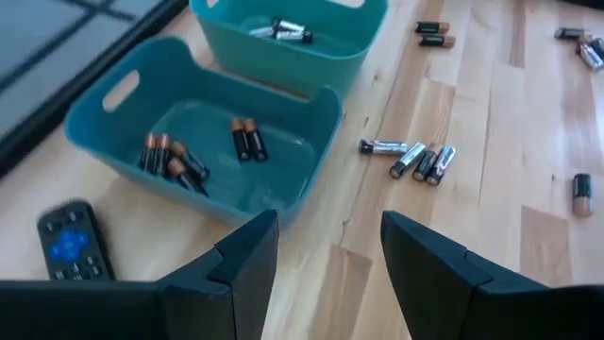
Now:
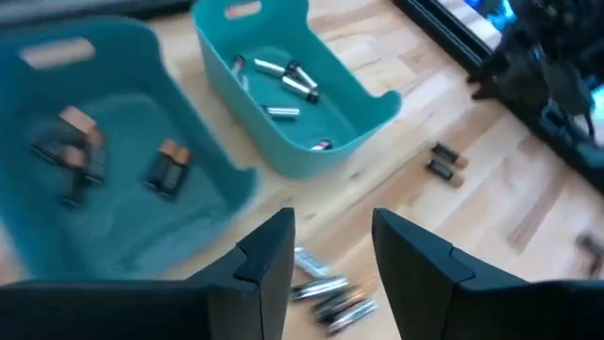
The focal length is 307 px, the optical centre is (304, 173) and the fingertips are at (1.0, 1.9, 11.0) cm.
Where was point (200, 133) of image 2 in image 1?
[257, 97]
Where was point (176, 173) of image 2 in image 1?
[256, 137]
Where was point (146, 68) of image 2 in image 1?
[184, 74]
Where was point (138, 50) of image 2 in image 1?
[172, 60]
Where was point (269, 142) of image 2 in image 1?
[308, 70]
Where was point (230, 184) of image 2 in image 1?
[299, 124]
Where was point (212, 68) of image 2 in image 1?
[227, 44]
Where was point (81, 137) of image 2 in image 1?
[170, 150]
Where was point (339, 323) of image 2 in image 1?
[438, 172]
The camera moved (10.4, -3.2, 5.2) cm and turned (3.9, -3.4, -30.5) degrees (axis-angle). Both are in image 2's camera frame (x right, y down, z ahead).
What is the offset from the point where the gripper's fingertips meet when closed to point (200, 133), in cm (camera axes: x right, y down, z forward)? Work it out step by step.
In image 1: (257, 97)
Lens distortion: small
Corrected for the turn = (257, 97) rotated by (-3.9, 3.4, 30.5) degrees = (314, 110)
Parallax in x = 314 − 200 = 114 px
Pixels from centre = 314 − 304 = 10 px
Depth = (focal length × move right − pixels from centre × move ahead) ÷ parallax = (307 × 10.4 − 10 × 5.2) ÷ 114 = (3192.8 − 52) ÷ 114 = 3140.8 ÷ 114 = 27.6 cm
Right of the camera = (x − centre x) × depth ÷ focal length = (200 − 304) × 27.6 ÷ 307 = -9.3 cm
Down from the camera = (y − centre y) × depth ÷ focal length = (133 − 173) × 27.6 ÷ 307 = -3.6 cm
From the fingertips = (right, down, depth) − fingertips = (-9.3, -3.6, 27.6) − (1.0, 1.9, 11.0) = (-10.3, -5.5, 16.6) cm
Between the fingers? no
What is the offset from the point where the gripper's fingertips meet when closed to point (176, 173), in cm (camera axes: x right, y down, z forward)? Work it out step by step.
In image 1: (256, 137)
Lens distortion: small
Corrected for the turn = (256, 137) rotated by (-3.9, 3.4, 30.5) degrees = (293, 143)
Parallax in x = 293 − 176 = 117 px
Pixels from centre = 293 − 304 = -11 px
Depth = (focal length × move right − pixels from centre × move ahead) ÷ parallax = (307 × 10.4 − (-11) × 5.2) ÷ 117 = (3192.8 − (-57.2)) ÷ 117 = 3250 ÷ 117 = 27.8 cm
Right of the camera = (x − centre x) × depth ÷ focal length = (176 − 304) × 27.8 ÷ 307 = -11.6 cm
Down from the camera = (y − centre y) × depth ÷ focal length = (173 − 173) × 27.8 ÷ 307 = 0.0 cm
From the fingertips = (right, down, depth) − fingertips = (-11.6, 0.0, 27.8) − (1.0, 1.9, 11.0) = (-12.6, -1.9, 16.8) cm
Between the fingers? no
